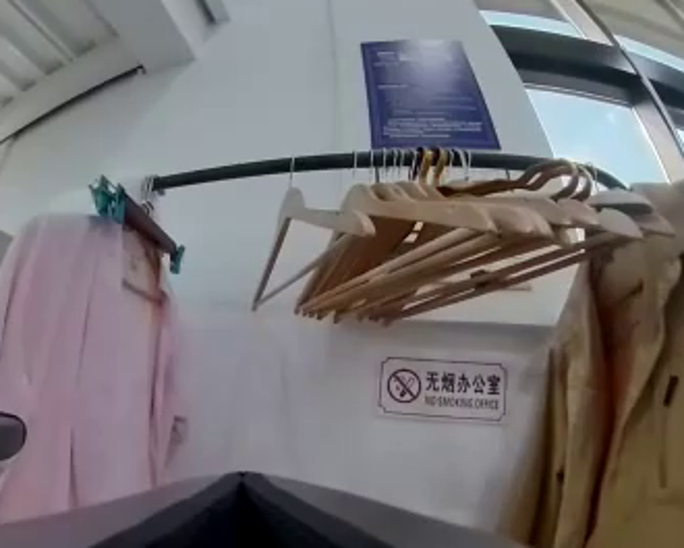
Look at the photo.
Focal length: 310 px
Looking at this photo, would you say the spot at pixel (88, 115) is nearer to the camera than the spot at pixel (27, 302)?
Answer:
No.
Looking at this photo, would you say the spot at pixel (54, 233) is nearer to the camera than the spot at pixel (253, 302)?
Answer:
Yes.
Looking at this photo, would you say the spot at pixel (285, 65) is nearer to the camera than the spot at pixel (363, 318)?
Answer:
No.
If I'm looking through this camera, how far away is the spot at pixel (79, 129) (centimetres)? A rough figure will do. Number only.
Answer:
99
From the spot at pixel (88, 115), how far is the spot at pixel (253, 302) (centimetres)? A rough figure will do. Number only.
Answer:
123
